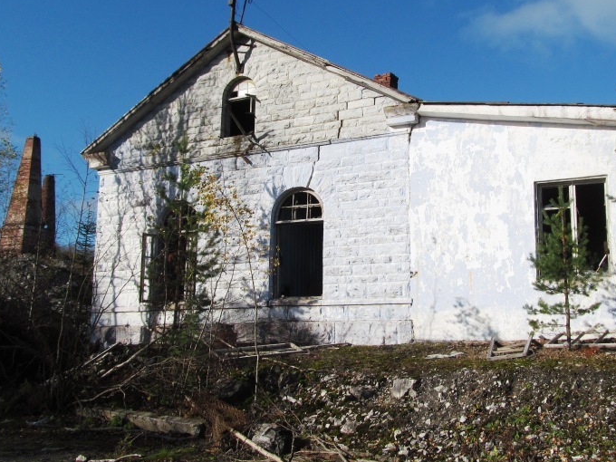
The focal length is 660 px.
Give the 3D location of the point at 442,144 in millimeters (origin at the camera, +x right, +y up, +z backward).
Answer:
(2320, 1492, -11101)

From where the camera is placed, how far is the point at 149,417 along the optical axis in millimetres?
9493

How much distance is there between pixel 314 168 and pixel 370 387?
5008mm

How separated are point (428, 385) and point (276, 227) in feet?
18.2

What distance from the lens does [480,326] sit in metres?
10.4

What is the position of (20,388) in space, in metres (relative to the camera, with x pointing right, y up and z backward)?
(-4.62, -2.52, -11.24)

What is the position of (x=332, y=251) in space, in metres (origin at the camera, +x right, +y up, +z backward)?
(0.45, -0.37, -12.02)

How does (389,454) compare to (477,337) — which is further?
(477,337)

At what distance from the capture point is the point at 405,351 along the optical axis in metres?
10.4

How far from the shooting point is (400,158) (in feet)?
37.8

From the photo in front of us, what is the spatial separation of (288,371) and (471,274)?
331cm

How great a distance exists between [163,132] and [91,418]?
22.2 ft

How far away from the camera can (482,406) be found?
24.5 feet

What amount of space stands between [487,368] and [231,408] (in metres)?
3.47

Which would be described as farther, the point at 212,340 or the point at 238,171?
the point at 238,171

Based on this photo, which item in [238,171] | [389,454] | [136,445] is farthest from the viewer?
[238,171]

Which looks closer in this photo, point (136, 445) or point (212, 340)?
point (136, 445)

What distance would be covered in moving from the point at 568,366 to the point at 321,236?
8.10 metres

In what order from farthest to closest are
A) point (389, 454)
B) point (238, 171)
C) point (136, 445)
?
1. point (238, 171)
2. point (136, 445)
3. point (389, 454)

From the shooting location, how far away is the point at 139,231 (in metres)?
14.6

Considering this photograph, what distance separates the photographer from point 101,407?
406 inches

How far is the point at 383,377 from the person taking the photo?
8.80 m

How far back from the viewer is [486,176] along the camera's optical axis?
10.6m
